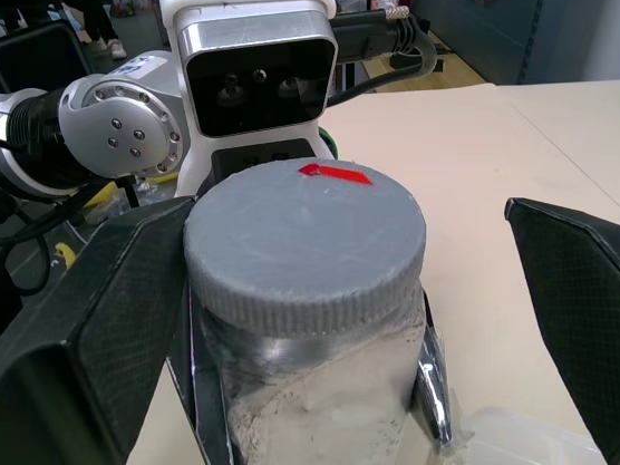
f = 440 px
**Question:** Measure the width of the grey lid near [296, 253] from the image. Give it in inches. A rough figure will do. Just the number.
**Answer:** 2

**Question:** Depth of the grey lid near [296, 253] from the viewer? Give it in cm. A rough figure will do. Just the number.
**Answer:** 8

